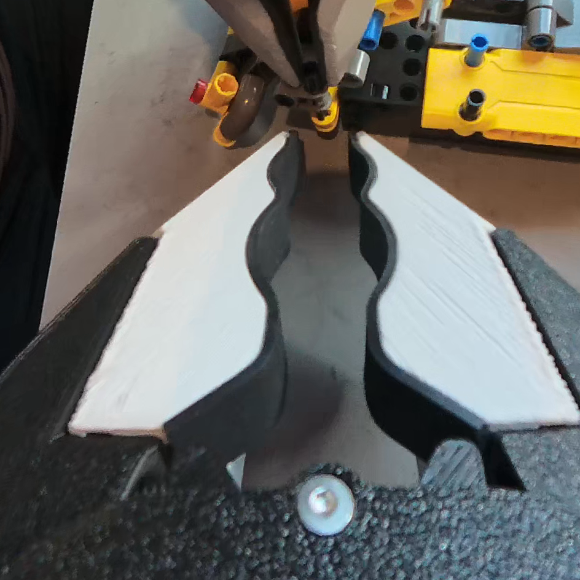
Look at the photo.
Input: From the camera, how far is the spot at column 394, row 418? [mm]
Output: 78 mm
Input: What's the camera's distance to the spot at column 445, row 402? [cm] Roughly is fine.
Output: 7 cm
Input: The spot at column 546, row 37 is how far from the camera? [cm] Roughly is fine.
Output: 11 cm
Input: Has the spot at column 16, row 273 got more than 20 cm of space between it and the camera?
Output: yes
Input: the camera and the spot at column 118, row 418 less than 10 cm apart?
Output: yes
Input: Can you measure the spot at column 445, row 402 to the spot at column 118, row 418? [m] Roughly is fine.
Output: 0.04 m
